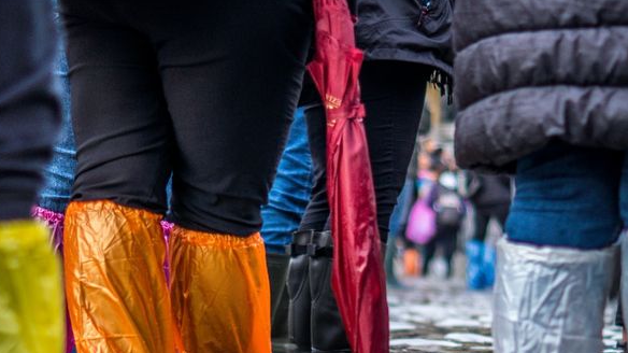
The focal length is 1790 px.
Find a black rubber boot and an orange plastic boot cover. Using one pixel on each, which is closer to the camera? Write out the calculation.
Black rubber boot: at (325, 300), depth: about 404.0 cm
Orange plastic boot cover: at (119, 298), depth: about 300.7 cm
Compare the depths: 300.7 < 404.0
Closer to the camera: orange plastic boot cover
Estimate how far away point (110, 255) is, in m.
3.012
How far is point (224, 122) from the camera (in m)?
3.060
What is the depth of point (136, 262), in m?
3.035
